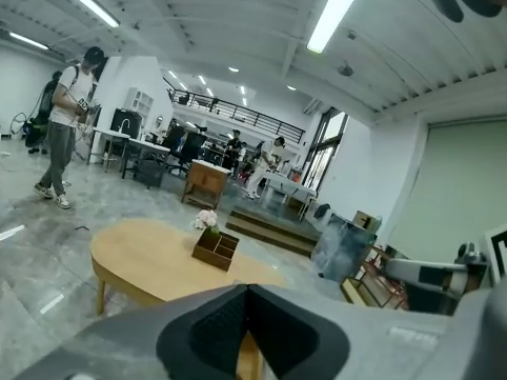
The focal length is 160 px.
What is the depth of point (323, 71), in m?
1.861
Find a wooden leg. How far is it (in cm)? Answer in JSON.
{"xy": [102, 283], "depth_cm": 56.3}
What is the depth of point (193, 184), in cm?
270.3
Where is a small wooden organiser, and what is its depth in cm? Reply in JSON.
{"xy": [216, 247], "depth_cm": 75.4}
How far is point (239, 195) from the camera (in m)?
3.675
